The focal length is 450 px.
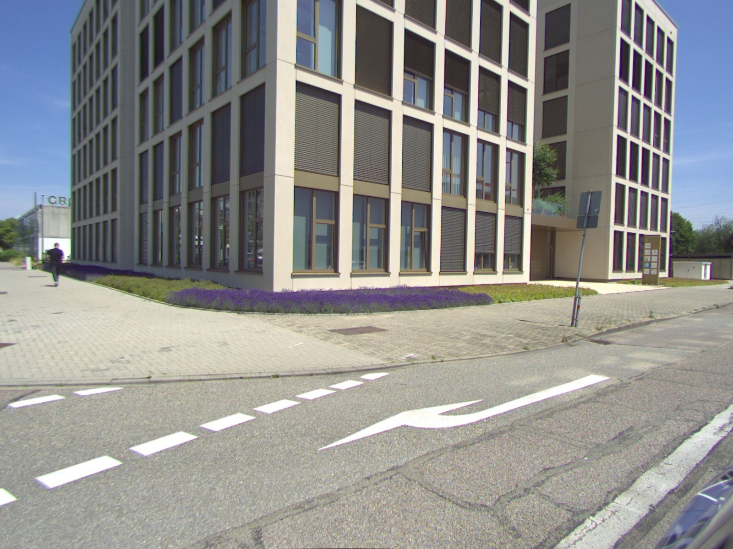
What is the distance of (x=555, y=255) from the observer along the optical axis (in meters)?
37.7

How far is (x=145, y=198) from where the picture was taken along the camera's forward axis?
86.4 feet

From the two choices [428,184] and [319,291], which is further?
[428,184]

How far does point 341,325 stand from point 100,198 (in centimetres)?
3220

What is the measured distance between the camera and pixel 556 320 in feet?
42.3

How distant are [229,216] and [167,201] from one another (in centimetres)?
759

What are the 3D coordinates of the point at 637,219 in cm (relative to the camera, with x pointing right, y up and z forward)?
(2215, 433, 3822)

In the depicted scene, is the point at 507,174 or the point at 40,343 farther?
the point at 507,174

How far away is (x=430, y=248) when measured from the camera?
20828 millimetres

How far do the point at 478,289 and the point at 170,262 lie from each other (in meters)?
15.6

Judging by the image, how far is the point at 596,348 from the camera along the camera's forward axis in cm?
950

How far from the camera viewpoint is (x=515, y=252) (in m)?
26.0

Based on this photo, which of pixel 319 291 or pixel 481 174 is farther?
pixel 481 174

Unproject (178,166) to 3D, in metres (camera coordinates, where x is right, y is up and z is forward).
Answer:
(-9.47, 5.23, 22.43)

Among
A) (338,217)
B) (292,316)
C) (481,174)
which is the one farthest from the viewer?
(481,174)

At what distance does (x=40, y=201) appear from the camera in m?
58.0

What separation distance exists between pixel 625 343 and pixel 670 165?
4182 centimetres

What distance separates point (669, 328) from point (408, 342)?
8.05 meters

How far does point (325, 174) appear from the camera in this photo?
1666 cm

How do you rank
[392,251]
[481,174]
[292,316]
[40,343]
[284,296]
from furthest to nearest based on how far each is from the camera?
1. [481,174]
2. [392,251]
3. [284,296]
4. [292,316]
5. [40,343]

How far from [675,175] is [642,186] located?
845cm

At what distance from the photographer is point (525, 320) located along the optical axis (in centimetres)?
1286

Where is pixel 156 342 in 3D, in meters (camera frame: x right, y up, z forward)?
(-3.83, -1.20, 8.16)
